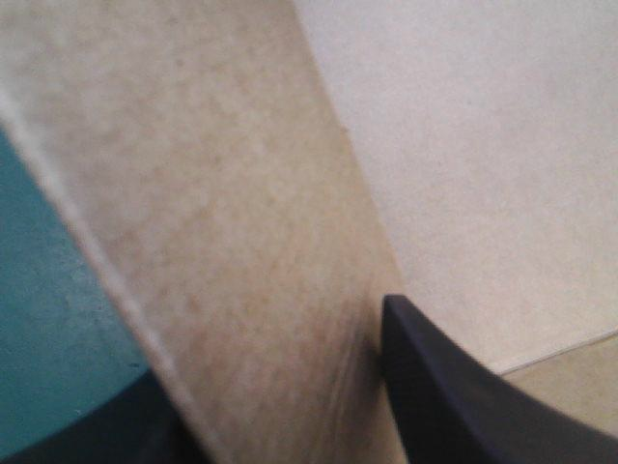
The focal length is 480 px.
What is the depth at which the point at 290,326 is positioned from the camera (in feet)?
0.29

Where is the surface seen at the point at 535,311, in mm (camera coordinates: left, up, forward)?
(-91, -41, 190)

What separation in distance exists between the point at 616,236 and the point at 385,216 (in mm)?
89

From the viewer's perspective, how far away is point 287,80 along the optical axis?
0.13 metres

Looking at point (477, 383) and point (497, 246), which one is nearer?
point (477, 383)

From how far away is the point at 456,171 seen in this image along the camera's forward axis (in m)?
0.18

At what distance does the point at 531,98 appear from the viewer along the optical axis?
0.568 feet

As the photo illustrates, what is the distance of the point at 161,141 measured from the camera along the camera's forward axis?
0.234ft

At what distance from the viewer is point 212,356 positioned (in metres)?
0.07

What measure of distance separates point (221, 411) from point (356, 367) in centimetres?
5.1

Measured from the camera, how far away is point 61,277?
0.595 ft

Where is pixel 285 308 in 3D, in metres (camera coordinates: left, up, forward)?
(0.004, -0.019, 0.088)

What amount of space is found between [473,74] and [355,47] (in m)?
0.04

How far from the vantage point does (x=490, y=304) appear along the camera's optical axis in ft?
0.62

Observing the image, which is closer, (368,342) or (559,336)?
(368,342)

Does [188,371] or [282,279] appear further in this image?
[282,279]

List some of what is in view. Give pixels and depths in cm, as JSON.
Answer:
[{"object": "box", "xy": [242, 222], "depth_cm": 8.4}]

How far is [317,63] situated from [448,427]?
12.6 centimetres
